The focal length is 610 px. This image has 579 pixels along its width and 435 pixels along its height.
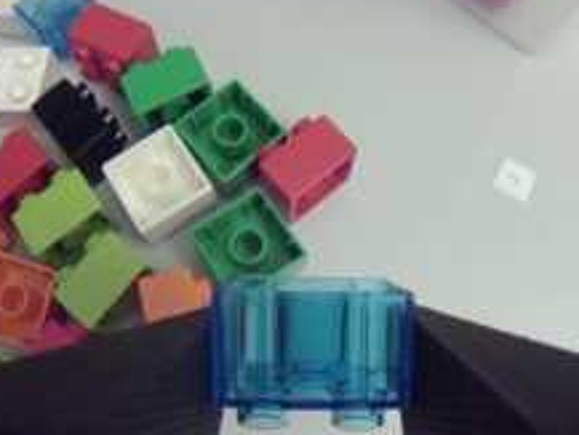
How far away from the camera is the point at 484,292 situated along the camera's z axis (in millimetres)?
234

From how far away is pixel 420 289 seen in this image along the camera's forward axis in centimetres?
23.5

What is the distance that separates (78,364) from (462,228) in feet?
0.65

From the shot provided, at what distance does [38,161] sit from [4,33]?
0.311 ft

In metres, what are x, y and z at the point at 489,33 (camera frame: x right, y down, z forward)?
(0.095, -0.087, 0.269)

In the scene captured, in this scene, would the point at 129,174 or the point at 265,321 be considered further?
the point at 129,174

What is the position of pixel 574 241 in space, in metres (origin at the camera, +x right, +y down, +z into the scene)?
(0.122, 0.012, 0.240)

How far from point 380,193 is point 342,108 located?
41 millimetres

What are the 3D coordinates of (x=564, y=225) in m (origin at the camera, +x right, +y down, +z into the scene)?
(0.118, 0.005, 0.242)

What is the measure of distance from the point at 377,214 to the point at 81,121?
0.12m

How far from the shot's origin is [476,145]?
0.828ft

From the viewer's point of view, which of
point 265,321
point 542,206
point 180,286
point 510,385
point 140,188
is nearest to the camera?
point 510,385

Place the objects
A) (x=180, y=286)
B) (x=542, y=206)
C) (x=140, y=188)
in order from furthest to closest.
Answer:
(x=542, y=206)
(x=140, y=188)
(x=180, y=286)

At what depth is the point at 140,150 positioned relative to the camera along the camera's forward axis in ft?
0.74

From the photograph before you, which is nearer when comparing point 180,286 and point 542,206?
point 180,286

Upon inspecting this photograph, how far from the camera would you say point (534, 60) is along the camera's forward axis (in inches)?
10.45

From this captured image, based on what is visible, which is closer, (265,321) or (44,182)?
(265,321)

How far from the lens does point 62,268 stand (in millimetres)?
216

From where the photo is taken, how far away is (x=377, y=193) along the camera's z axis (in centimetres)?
24.6

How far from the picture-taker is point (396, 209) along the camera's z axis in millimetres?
244

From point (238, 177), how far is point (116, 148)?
5.1 centimetres

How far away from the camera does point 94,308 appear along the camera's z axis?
7.86 inches

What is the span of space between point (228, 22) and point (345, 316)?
20.6 cm
